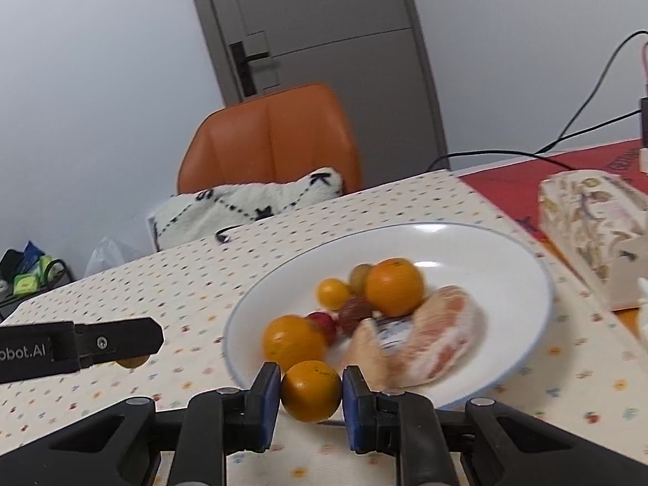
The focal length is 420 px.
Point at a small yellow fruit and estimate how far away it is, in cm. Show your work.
Location: (333, 293)
Edge pixels: (320, 305), (344, 282)
Size in the image = √((344 − 320)² + (305 − 282)²) = 33 px
True size ≈ 2.4 cm
Depth = focal length × true size / size in the image = 420 × 2.4 / 33 = 30.5 cm
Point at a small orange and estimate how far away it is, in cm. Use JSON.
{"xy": [310, 391], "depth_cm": 12.5}
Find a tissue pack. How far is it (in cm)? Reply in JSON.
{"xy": [614, 235], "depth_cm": 20.6}
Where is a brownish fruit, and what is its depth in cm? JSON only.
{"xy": [361, 275], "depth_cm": 30.1}
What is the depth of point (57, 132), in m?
1.521
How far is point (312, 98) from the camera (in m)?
0.890
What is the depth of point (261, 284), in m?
0.306
